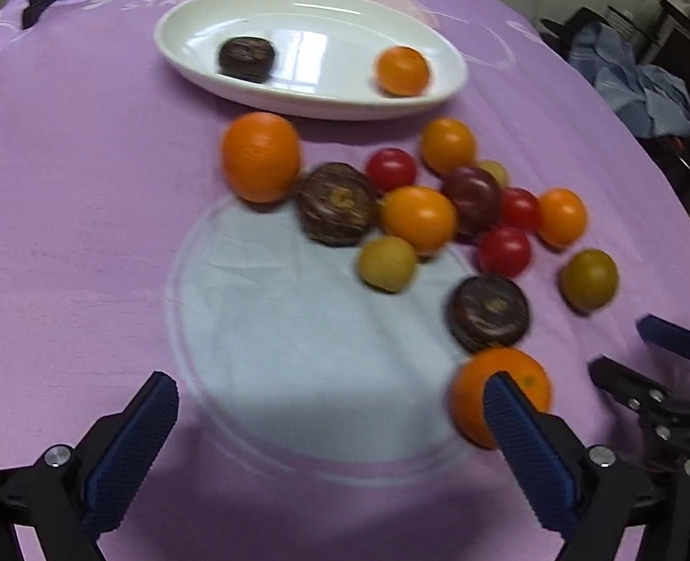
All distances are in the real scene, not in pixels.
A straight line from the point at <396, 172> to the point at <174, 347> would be 0.141m long.
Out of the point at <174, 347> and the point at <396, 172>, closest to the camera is the point at <174, 347>.
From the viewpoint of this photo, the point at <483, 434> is 0.136m away.
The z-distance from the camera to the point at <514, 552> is 0.123m.
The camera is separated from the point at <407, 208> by 0.177m.
